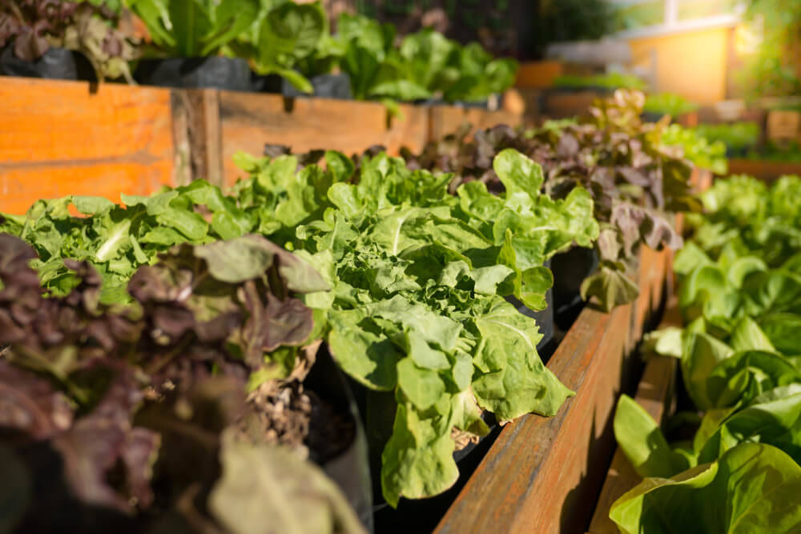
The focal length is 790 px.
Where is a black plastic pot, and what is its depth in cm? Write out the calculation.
Position in the image: (195, 73)
Opposite edges: (134, 72), (250, 74)
Span in pixels = √((250 - 134)² + (74 - 72)²) = 116 px
Actual span ≈ 17.6 cm
Distance = focal length · actual span / span in pixels = 790 · 17.6 / 116 = 119.9 cm
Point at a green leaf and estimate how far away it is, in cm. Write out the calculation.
Position in the image: (513, 366)
Opposite edges: (493, 299), (530, 411)
Span in pixels = √((530 - 493)² + (411 - 299)²) = 118 px
Actual span ≈ 9.2 cm
Distance = focal length · actual span / span in pixels = 790 · 9.2 / 118 = 61.6 cm
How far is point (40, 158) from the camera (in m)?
0.94
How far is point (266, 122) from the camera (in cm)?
119.9
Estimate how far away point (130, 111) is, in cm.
103.2
